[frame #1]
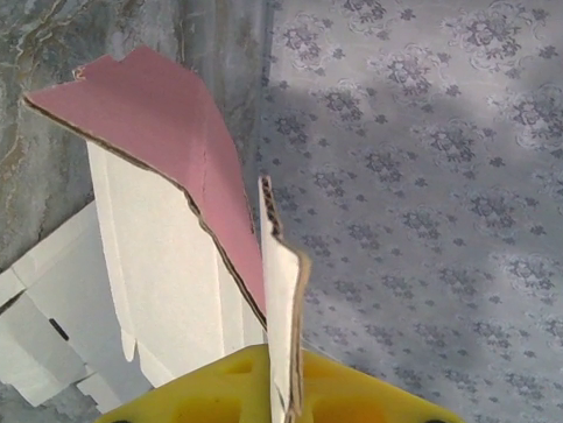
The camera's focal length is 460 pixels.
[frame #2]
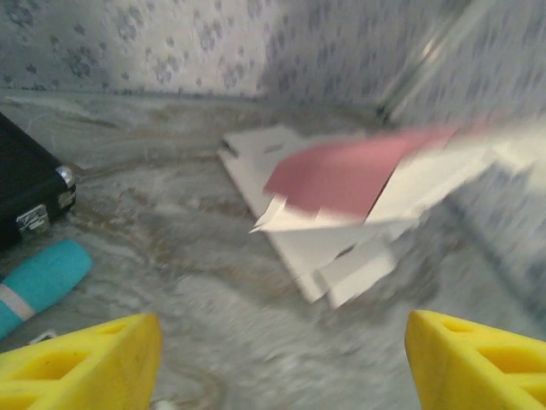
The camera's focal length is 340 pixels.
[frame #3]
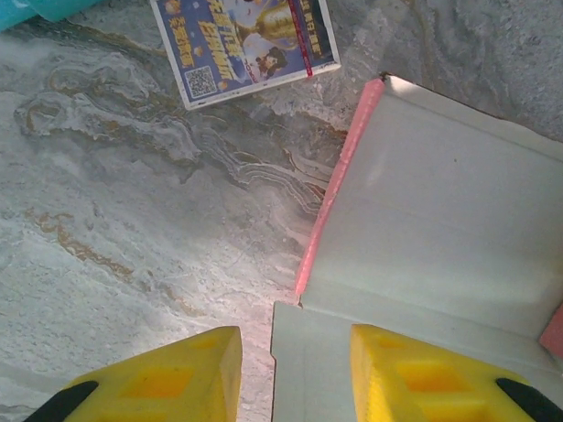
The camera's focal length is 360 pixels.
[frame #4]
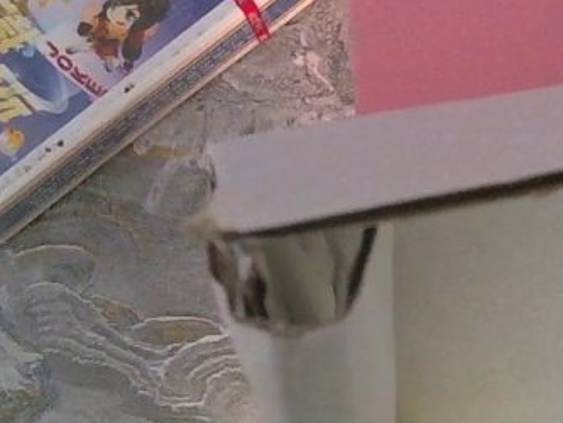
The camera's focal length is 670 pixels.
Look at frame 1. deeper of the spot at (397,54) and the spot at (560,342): The spot at (560,342)
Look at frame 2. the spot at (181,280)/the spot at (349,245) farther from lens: The spot at (349,245)
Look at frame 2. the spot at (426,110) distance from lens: 768 mm
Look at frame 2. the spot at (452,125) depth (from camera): 720 mm
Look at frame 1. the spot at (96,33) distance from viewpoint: 322 mm
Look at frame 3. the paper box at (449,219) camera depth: 238 mm
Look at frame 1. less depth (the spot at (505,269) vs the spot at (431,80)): The spot at (431,80)
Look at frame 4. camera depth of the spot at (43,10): 123 mm
